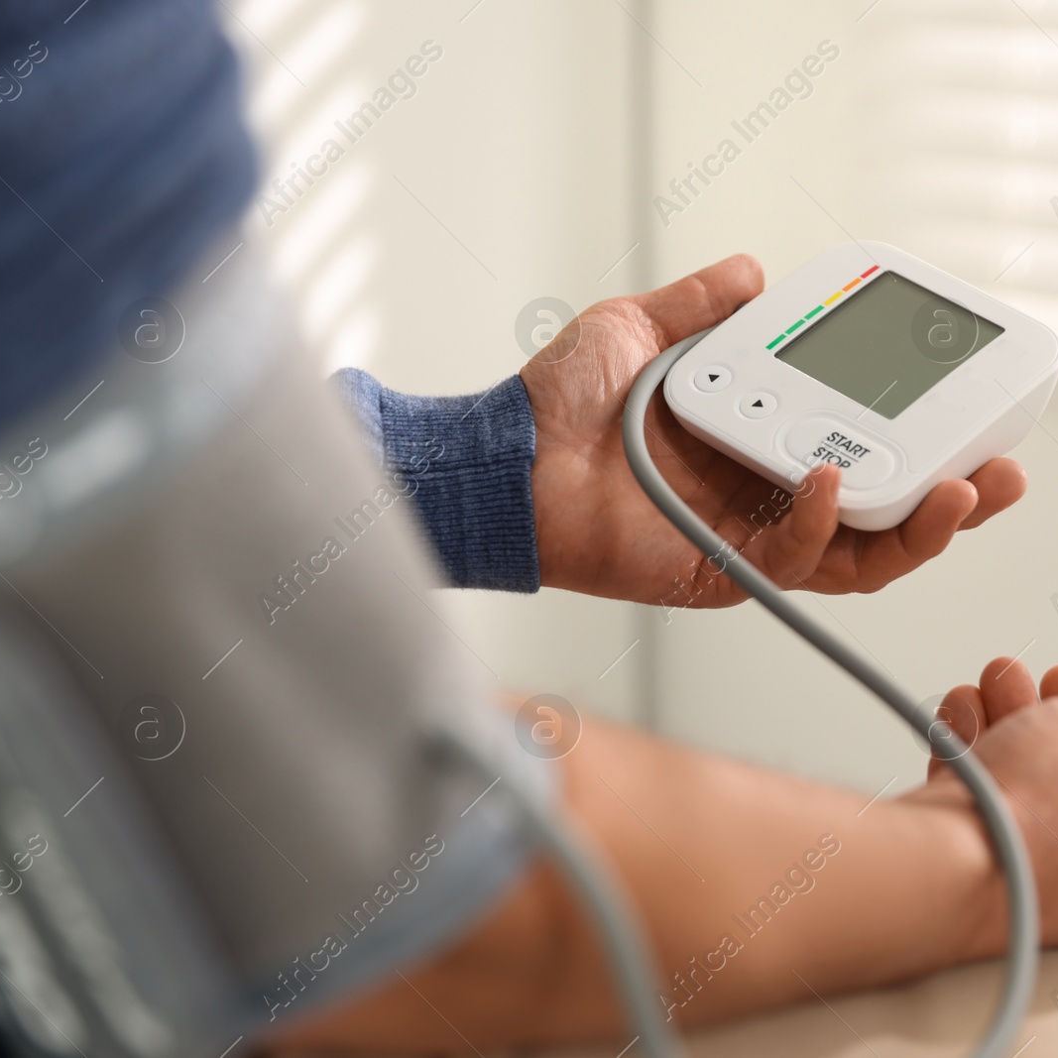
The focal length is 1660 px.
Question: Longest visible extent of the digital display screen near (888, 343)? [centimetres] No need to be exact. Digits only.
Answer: 8

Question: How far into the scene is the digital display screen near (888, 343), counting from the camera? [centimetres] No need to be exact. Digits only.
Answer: 55

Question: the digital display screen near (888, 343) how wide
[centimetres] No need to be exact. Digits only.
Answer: 5

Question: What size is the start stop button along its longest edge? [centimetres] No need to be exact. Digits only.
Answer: 4

